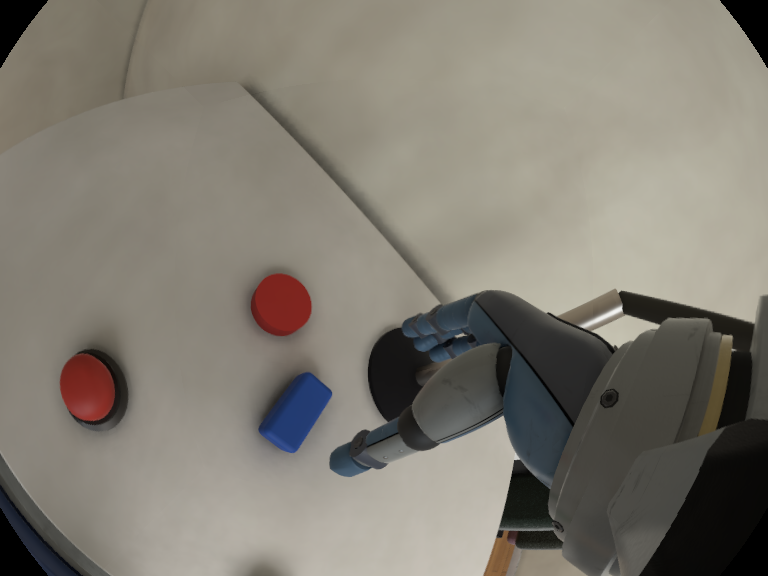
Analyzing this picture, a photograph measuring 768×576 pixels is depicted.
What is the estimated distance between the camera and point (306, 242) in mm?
445

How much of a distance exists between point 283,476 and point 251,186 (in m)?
0.455

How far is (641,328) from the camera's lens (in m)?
0.458

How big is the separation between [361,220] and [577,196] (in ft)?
1.516

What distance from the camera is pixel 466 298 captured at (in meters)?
0.128

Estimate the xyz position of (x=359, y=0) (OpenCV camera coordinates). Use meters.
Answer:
(-0.052, -0.604, 0.322)

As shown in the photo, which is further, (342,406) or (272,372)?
(342,406)

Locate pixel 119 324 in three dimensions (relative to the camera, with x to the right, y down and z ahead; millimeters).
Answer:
(-306, 42, 197)

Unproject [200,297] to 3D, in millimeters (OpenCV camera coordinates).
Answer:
(-236, 12, 286)

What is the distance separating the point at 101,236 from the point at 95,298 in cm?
8.8

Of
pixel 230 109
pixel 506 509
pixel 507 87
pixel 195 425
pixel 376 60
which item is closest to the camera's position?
pixel 195 425

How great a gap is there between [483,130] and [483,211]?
16.8cm

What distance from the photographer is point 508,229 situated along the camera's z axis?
50.9cm

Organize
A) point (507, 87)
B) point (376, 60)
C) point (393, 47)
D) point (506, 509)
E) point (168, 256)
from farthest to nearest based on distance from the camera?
point (506, 509) > point (376, 60) > point (393, 47) > point (507, 87) > point (168, 256)

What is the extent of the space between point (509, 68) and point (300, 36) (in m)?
0.475

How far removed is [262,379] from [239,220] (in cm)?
24.5

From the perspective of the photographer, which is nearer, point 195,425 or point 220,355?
point 195,425

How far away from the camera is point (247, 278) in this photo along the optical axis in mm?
344

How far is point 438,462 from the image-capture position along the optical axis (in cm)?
42.0

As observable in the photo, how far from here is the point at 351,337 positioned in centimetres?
42.5

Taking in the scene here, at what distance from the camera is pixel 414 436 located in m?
0.082

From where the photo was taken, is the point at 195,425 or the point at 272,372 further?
the point at 272,372

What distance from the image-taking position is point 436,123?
447 mm
